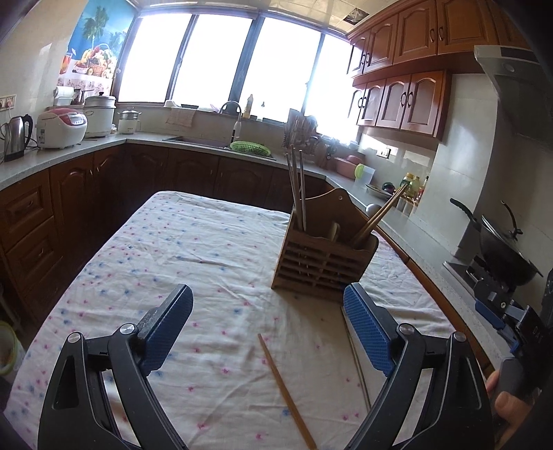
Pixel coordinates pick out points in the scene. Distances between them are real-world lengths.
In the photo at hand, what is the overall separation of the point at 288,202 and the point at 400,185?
803 millimetres

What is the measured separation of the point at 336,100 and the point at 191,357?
7.445 feet

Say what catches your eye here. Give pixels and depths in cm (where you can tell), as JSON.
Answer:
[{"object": "brown wooden chopstick", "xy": [283, 389], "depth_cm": 19.4}, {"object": "kettle", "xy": [16, 137]}, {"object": "cloth-covered table", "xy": [194, 249], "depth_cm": 39.6}, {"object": "green basket", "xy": [250, 147], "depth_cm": 137.2}, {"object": "slatted wooden utensil holder", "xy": [323, 258], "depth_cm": 32.0}, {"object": "wok", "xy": [501, 242]}]

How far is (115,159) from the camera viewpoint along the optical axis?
110.1 cm

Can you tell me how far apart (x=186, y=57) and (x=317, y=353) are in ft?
7.791

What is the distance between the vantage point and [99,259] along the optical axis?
11.16 inches

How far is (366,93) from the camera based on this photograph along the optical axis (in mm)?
1383

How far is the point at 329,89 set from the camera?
1.749 m

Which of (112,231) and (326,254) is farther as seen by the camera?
(112,231)

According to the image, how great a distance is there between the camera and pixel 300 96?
176.8cm

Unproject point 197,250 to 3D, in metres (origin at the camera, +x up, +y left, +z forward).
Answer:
(-0.045, 0.133, 0.396)

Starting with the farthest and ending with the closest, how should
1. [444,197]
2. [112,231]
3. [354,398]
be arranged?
[112,231]
[444,197]
[354,398]

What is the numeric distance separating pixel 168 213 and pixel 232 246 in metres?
0.198

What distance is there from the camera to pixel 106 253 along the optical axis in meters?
0.304

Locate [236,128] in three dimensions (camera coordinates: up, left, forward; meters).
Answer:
(0.792, 0.240, 1.572)

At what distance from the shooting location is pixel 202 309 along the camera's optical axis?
0.276 meters

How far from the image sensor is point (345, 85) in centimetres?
168.6

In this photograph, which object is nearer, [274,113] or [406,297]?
[406,297]
